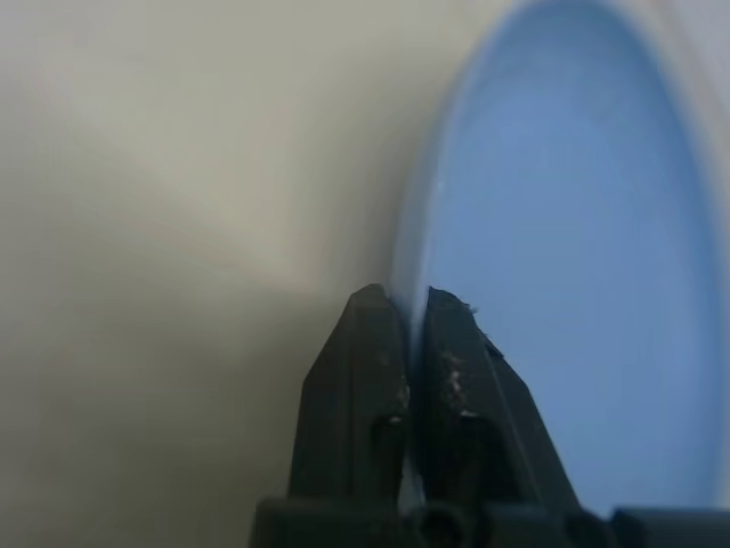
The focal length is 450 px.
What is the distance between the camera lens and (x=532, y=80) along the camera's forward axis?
0.437 ft

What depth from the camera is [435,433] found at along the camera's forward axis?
66mm

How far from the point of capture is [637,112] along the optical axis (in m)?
0.165

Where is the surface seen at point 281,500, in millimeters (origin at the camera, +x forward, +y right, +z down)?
(51, -10, 26)

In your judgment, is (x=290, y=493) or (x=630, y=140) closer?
(x=290, y=493)

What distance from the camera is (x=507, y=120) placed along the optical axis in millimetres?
131

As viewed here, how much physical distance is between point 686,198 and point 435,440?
7.40 inches

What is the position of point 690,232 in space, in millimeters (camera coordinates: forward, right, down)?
(194, 142, -19)

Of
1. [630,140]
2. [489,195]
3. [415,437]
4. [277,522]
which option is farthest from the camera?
[630,140]

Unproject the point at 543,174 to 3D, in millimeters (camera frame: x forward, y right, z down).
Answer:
(144, 57, -33)

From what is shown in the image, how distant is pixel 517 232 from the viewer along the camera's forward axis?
137 mm

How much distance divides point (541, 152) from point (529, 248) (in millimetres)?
31

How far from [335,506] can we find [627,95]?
6.77 inches

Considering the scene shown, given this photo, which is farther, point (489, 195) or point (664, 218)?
point (664, 218)

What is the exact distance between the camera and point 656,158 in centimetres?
17.9

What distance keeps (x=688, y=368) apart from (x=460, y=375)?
182 mm

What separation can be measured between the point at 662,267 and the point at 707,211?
34mm

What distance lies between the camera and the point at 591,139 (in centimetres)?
15.8

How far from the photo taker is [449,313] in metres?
0.076

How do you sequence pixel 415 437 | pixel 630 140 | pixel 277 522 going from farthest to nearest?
pixel 630 140
pixel 415 437
pixel 277 522

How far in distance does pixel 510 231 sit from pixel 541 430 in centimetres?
8.2

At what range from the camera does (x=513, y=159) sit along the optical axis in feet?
0.443

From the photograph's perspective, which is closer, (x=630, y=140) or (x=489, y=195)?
(x=489, y=195)
